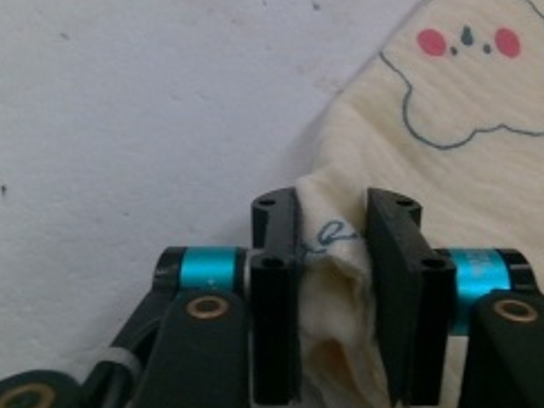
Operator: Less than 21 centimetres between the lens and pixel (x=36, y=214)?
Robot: Yes
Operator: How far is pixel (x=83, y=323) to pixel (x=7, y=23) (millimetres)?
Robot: 87 millimetres
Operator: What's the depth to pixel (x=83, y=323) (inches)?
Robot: 4.0 inches
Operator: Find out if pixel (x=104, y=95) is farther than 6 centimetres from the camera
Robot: Yes
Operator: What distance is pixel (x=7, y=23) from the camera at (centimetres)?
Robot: 13.4 centimetres
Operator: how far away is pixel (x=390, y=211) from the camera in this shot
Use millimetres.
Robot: 90 millimetres
